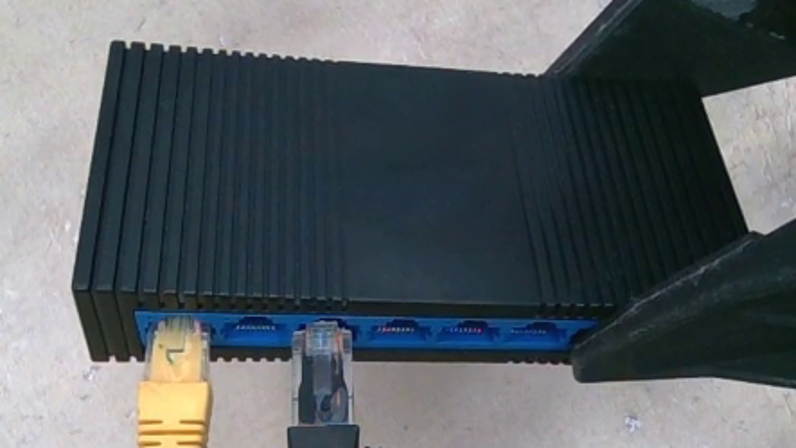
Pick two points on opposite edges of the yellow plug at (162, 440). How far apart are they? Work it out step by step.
Real size ~ 1.2 cm
Edge pixels: (139, 440), (205, 442)
Size in the image = sqrt((205 - 139)**2 + (442 - 440)**2) = 66 px
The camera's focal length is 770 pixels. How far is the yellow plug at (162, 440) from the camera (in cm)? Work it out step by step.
Depth = focal length * real size / size in the image = 770 * 1.2 / 66 = 14.0 cm
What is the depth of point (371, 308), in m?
0.148
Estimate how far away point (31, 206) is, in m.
0.262
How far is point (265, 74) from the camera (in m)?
0.171
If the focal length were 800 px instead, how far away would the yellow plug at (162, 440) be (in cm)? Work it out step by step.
Depth = focal length * real size / size in the image = 800 * 1.2 / 66 = 14.5 cm
